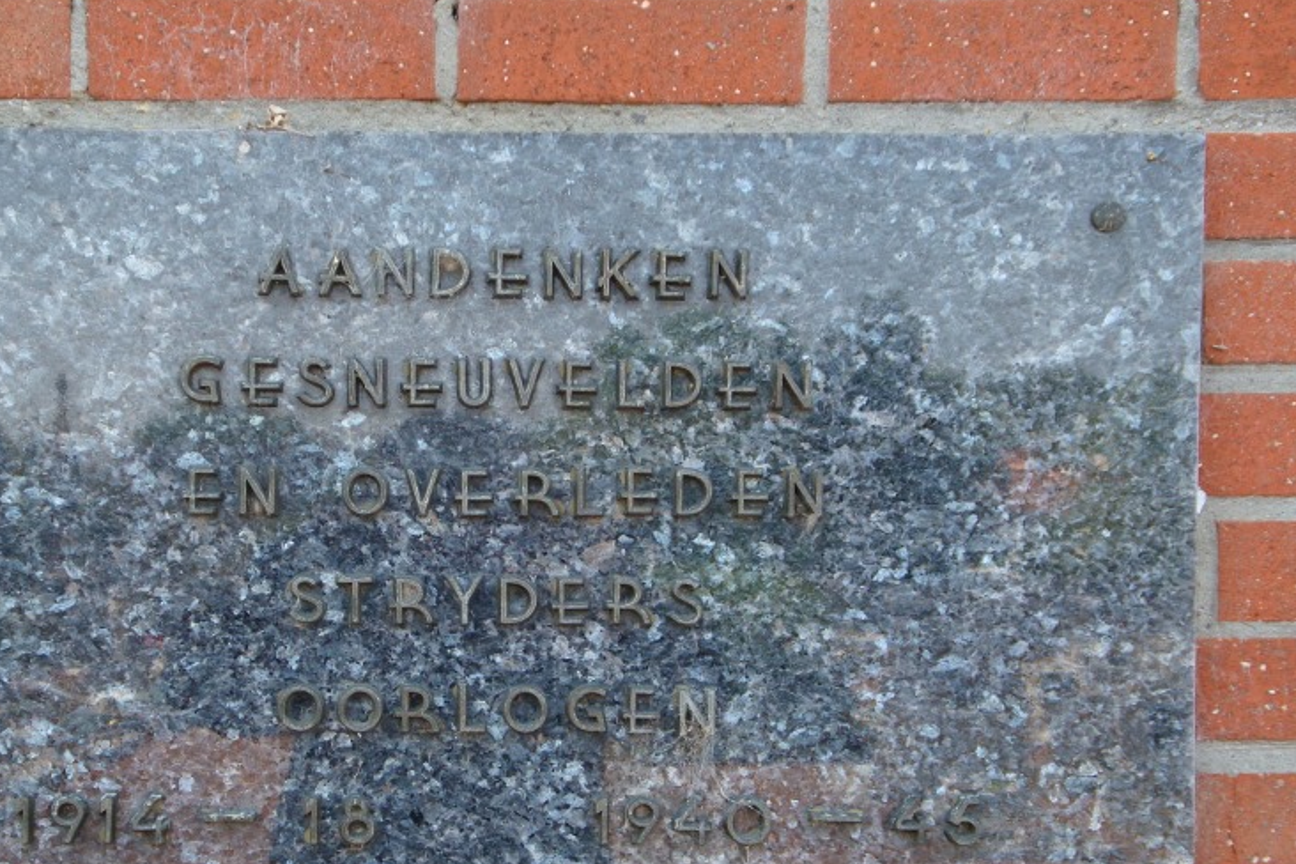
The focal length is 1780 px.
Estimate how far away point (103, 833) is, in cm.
99.2
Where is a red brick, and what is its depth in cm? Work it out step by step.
Pixel: (632, 48)
Edge pixels: (462, 48), (802, 52)
Size in the image = sqrt((802 - 462)**2 + (52 - 48)**2) = 340 px
Actual size ~ 19.2 cm
Depth = focal length * actual size / size in the image = 1780 * 19.2 / 340 = 100.5 cm
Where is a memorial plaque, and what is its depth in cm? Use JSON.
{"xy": [496, 540], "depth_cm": 99.0}
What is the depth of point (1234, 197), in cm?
100.1
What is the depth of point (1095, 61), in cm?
99.9
